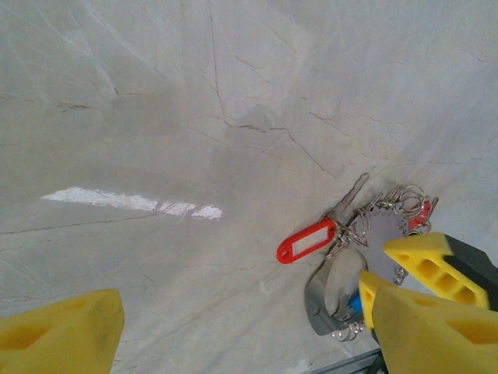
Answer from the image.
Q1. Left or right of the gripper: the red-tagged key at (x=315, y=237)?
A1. right

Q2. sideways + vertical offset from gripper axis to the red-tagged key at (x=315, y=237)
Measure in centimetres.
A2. 4.9 cm right, 5.2 cm down

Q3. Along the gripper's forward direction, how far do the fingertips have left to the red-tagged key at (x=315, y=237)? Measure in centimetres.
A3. 10.9 cm

